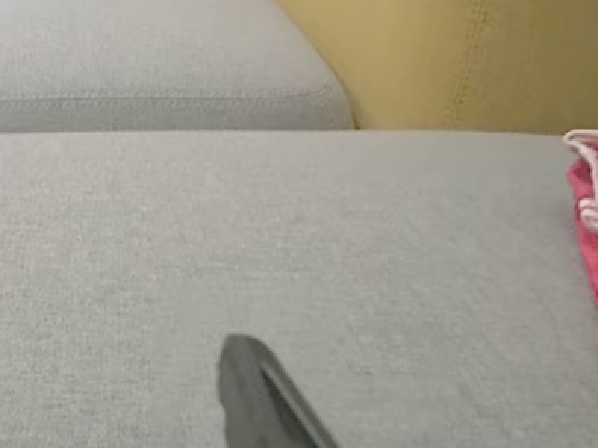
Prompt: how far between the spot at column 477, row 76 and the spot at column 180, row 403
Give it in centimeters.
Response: 48.1 cm

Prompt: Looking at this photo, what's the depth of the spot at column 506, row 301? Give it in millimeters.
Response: 317 mm

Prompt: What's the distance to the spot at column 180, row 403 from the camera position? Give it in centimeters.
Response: 23.1 cm

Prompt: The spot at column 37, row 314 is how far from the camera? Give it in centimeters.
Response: 25.5 cm

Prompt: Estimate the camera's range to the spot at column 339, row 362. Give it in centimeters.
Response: 26.4 cm

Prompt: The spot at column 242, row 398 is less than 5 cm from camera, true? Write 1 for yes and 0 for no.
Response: 0

